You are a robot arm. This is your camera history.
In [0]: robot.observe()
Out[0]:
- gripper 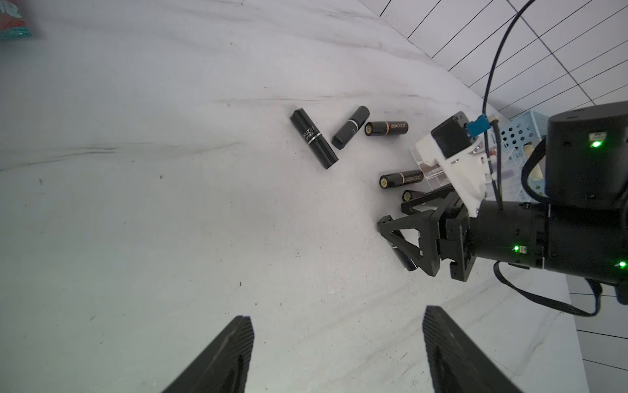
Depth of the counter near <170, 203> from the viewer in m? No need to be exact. About 0.19 m.
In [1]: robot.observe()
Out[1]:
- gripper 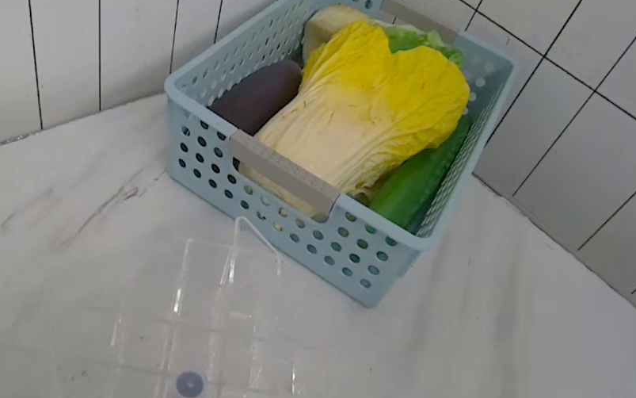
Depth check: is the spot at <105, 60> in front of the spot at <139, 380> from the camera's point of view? No.
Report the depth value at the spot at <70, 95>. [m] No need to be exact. About 0.44 m.
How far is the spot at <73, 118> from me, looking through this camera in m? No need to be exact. About 0.45 m.
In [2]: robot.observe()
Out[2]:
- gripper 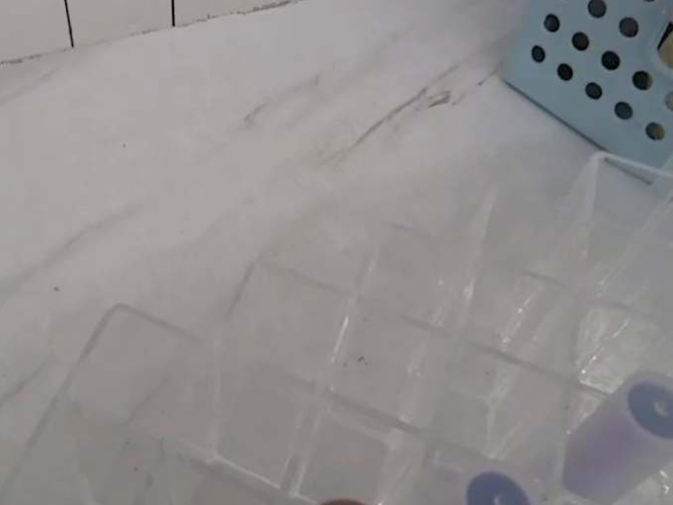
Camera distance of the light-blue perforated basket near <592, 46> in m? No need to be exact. About 0.30 m.
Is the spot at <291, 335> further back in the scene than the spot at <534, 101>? No.
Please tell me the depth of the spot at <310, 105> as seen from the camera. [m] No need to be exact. About 0.31 m.
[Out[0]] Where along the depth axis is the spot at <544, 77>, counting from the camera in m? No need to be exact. About 0.50 m.
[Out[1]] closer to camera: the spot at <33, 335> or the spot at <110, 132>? The spot at <33, 335>.
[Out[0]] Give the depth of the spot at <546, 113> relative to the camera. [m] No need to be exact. About 0.59 m.
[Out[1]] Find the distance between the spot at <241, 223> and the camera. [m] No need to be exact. About 0.40 m.
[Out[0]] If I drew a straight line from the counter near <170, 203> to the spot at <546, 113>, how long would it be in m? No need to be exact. About 0.85 m.
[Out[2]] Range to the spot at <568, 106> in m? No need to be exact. About 0.33 m.
